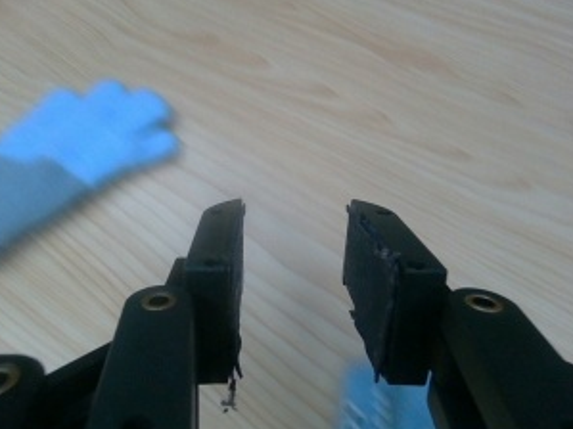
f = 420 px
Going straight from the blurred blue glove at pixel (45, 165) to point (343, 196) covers 15 cm.
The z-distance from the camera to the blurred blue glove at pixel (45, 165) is 20 cm.
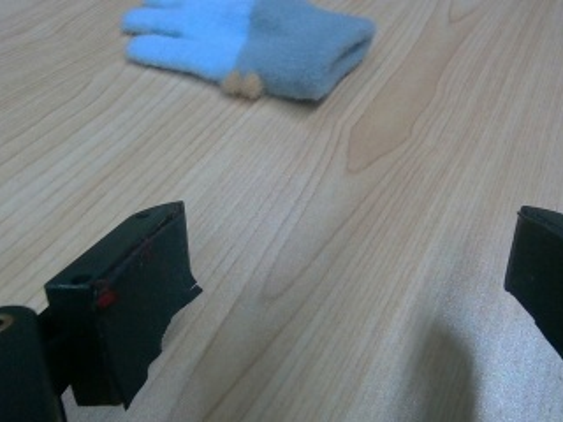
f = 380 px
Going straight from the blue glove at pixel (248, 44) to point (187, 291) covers 12 cm.
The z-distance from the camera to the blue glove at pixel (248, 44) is 18 cm.
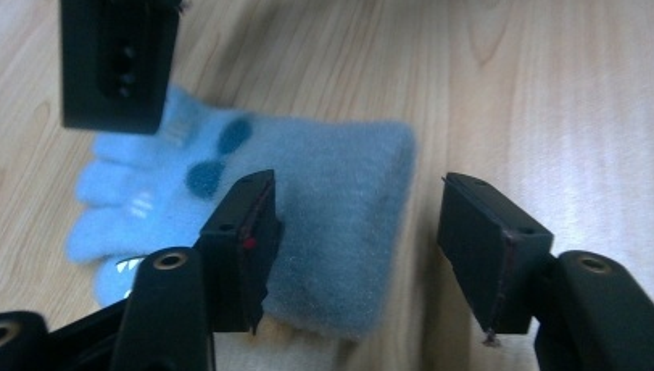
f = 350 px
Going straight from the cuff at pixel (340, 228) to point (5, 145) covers 20 cm.
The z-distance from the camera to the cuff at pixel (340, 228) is 11 cm.
